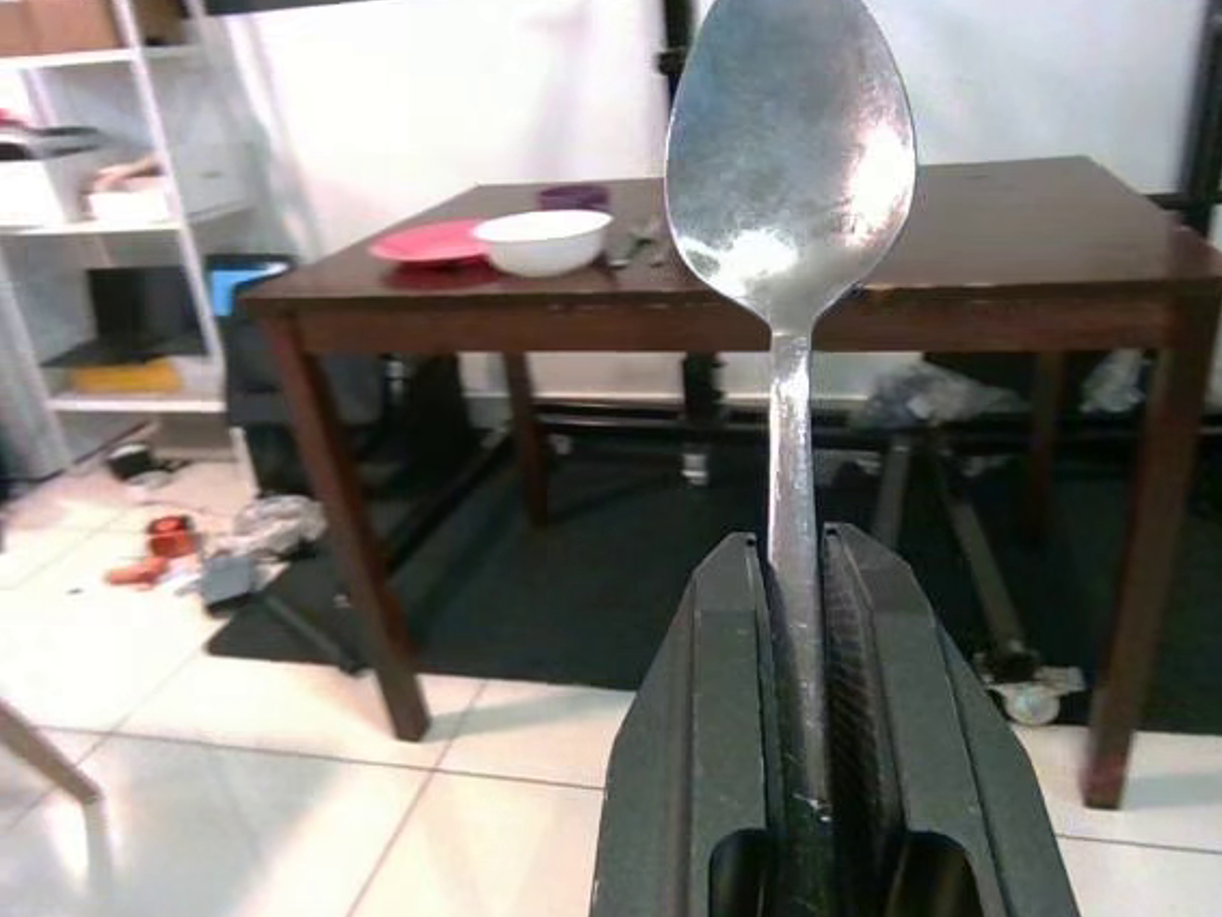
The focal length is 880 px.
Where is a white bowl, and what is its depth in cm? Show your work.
Location: (548, 243)
Endpoints: (485, 243), (602, 243)
Apparent size = 602 - 485 = 117 px
True size: about 12.0 cm
Distance = focal length * true size / apparent size = 880 * 12.0 / 117 = 90.3 cm
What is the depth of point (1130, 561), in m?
0.87
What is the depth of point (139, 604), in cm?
150.4
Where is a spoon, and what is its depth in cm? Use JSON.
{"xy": [788, 141], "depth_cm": 13.6}
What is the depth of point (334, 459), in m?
0.99
